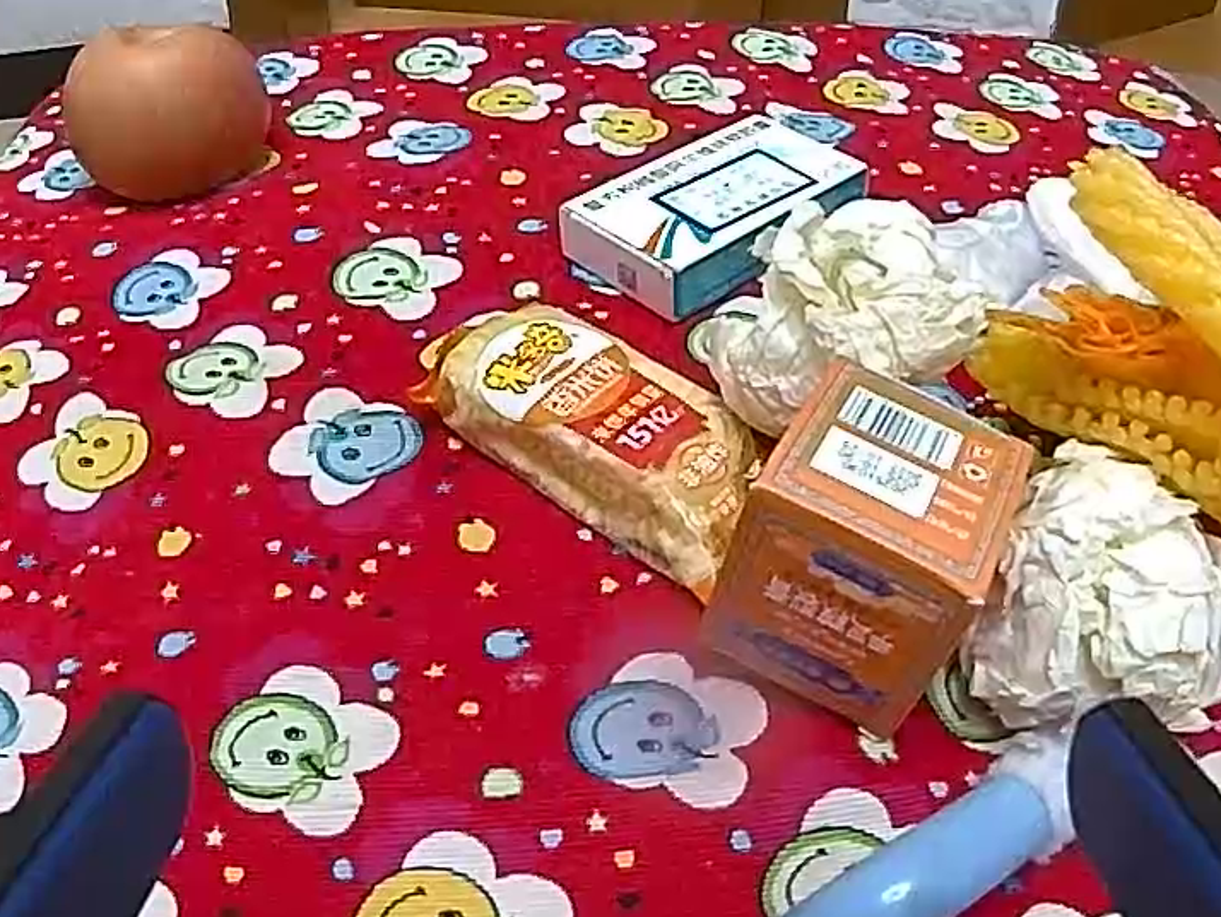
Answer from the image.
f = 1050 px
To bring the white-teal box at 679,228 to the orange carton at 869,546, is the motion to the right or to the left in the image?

Right.

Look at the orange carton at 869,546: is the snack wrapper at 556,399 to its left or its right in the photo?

Left.

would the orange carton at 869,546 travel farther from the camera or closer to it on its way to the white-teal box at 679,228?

Farther.

